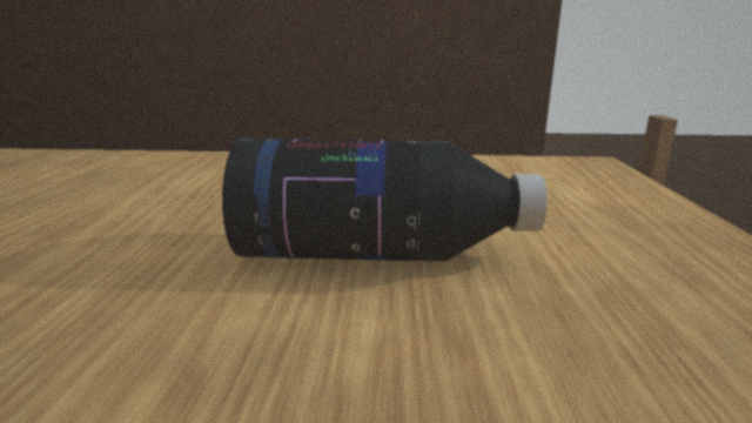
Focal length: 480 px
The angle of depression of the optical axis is 20 deg.
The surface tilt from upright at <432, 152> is 70 deg.
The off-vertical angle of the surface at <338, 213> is 7 deg.
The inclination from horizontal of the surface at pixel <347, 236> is 74 deg.
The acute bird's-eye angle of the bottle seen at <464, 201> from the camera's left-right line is 3 deg.
